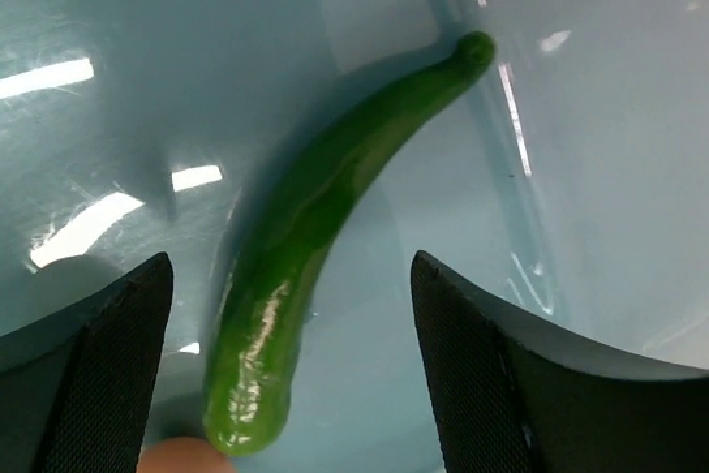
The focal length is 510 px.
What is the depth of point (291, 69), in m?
0.140
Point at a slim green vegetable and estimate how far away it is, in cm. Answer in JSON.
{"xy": [318, 223], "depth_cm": 14.7}
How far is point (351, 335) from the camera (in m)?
0.201
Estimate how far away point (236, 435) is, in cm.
17.0
